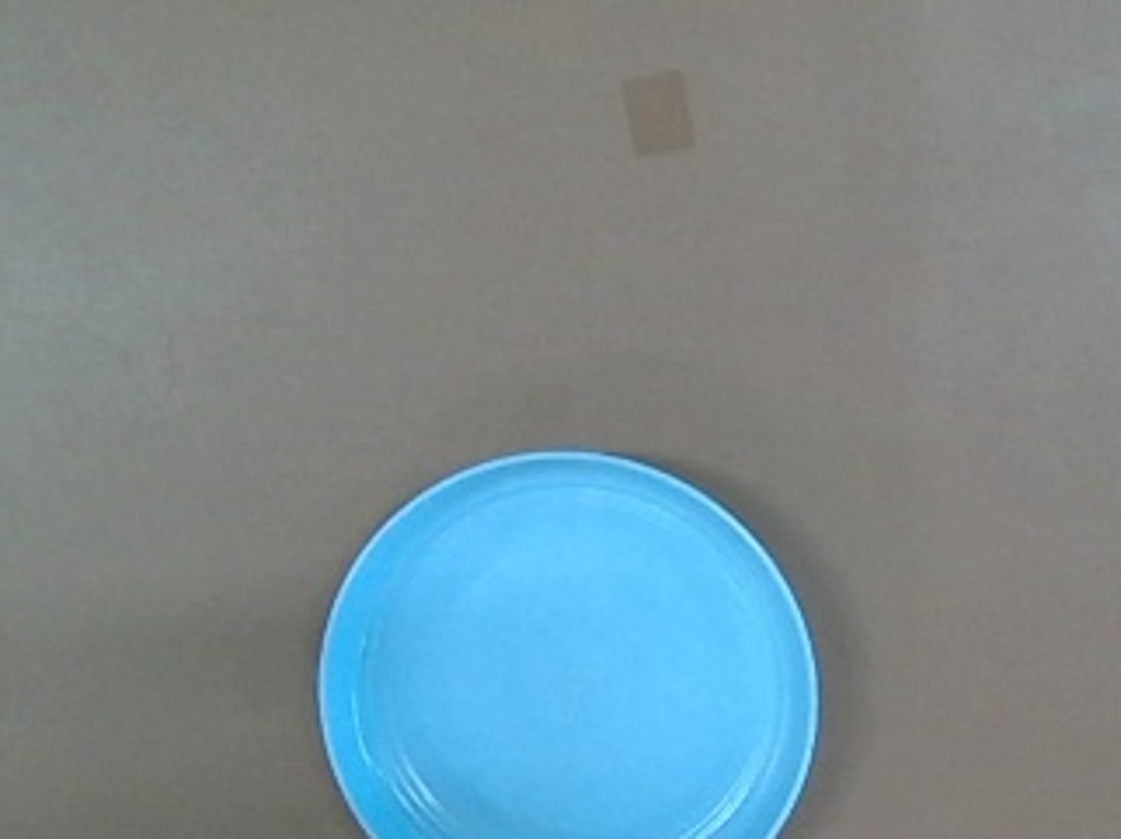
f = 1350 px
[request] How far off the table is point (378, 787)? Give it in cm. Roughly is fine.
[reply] About 2 centimeters.
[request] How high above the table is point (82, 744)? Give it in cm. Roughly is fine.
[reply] About 0 centimeters.
